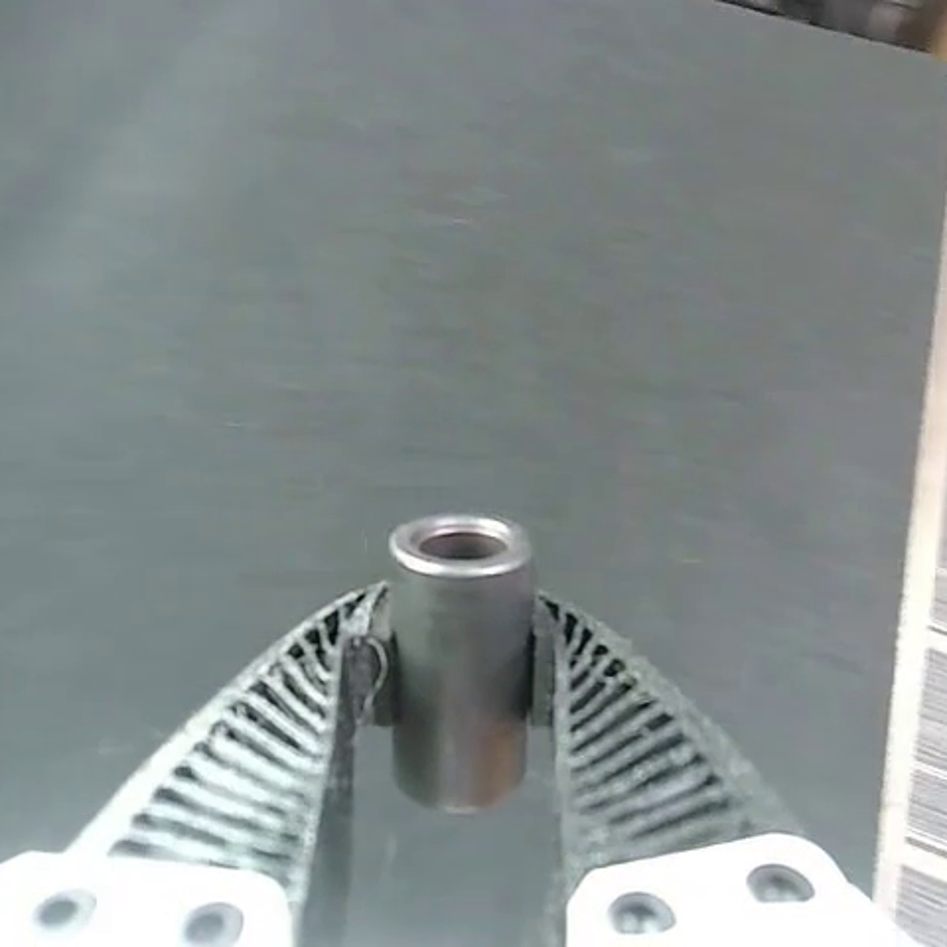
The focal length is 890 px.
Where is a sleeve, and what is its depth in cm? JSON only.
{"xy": [460, 681], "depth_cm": 11.9}
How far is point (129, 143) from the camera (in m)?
0.33
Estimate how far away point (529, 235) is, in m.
0.31
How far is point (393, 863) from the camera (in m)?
0.20
